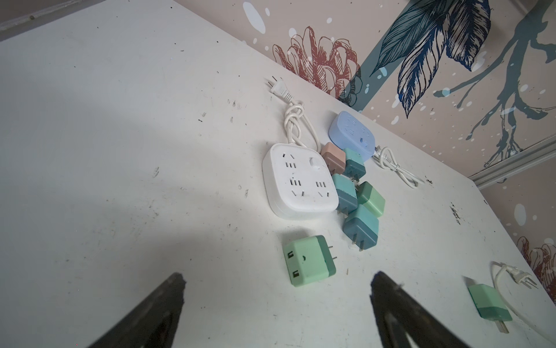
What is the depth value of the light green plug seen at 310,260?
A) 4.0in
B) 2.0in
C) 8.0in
C) 8.0in
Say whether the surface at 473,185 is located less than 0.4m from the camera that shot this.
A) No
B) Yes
A) No
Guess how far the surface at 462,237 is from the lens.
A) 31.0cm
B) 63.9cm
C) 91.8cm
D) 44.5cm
D) 44.5cm
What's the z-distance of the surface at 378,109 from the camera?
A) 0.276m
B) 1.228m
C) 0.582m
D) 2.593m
C) 0.582m
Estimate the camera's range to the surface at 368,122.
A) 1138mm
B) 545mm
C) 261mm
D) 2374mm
B) 545mm
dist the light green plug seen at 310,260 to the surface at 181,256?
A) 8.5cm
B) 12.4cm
B) 12.4cm
